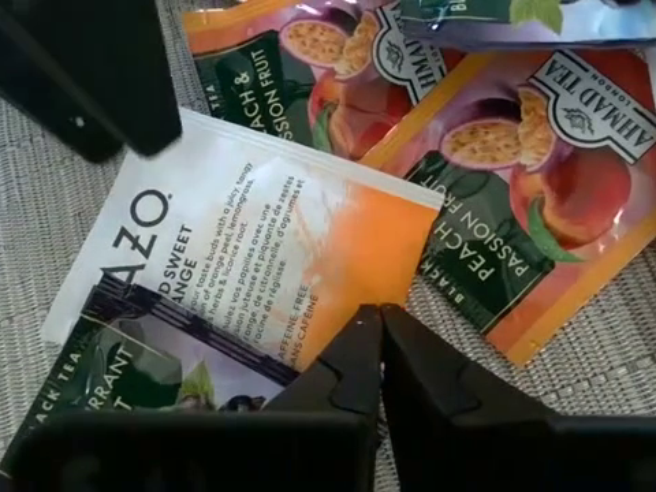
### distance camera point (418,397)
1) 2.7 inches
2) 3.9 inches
1) 2.7 inches

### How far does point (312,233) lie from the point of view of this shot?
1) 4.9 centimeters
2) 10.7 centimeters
2) 10.7 centimeters

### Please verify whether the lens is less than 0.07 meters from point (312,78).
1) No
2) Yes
1) No

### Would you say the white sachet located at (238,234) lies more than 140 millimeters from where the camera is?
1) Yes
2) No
2) No

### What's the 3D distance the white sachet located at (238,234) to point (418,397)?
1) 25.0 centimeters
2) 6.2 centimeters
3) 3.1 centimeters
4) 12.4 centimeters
2) 6.2 centimeters

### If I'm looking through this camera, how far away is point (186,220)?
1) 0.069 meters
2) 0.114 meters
2) 0.114 meters

